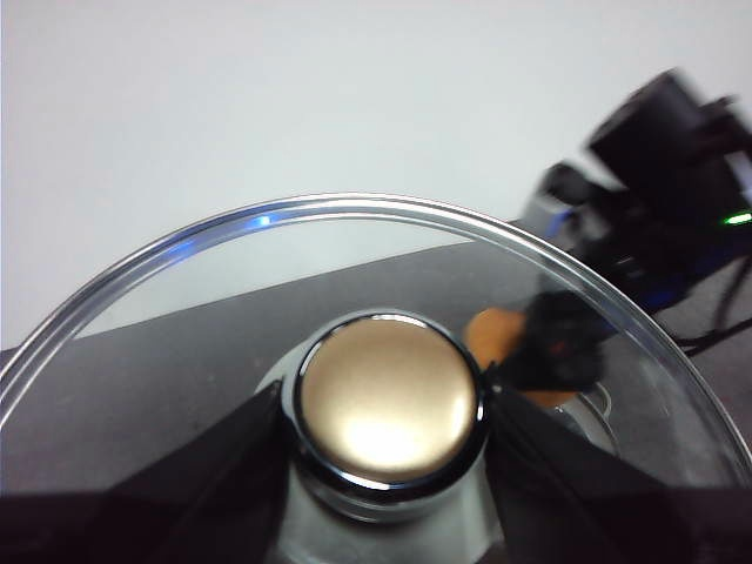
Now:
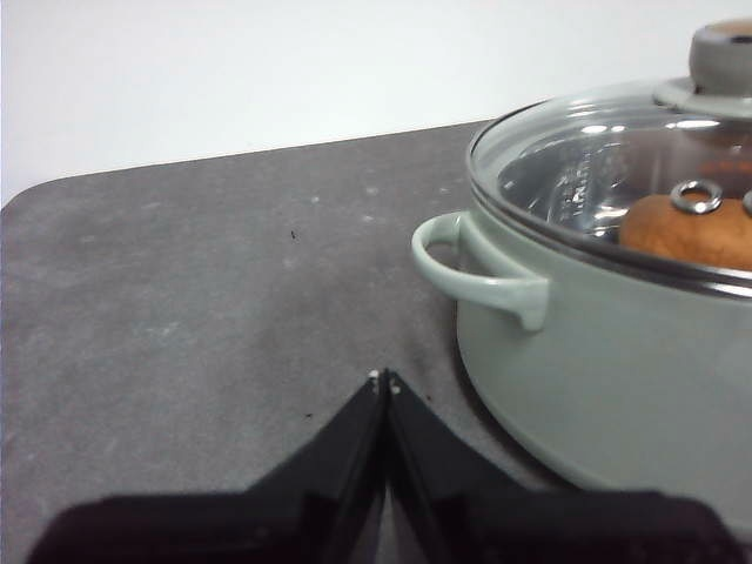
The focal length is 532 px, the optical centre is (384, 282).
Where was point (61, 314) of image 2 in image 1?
hidden
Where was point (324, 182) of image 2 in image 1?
[218, 354]
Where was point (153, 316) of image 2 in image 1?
hidden
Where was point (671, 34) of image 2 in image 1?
[487, 184]
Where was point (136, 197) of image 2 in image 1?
[45, 388]
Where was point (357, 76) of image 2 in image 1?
[238, 245]
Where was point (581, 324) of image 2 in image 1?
out of view
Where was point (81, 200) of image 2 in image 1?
out of view
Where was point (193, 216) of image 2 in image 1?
[104, 410]
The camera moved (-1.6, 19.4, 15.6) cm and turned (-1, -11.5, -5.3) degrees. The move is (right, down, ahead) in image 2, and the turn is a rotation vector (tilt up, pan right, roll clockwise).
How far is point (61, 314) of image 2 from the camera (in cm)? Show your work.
In image 1: hidden, so can't triangulate
Estimated depth ≈ 43.9 cm
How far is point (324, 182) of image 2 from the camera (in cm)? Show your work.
In image 1: (218, 354)
Lens distortion: small
With the camera's turn undone = (218, 354) rotated by (1, 11.5, 5.3) degrees = (325, 332)
Parallax in y = 332 − 182 = 150 px
Pixels from centre = 332 − 282 = 50 px
Depth = (focal length × move down − pixels from centre × move ahead) / parallax = (532 × 19.4 − 50 × 15.6) / 150 = (10320.8 − 780) / 150 = 9540.8 / 150 = 63.6 cm
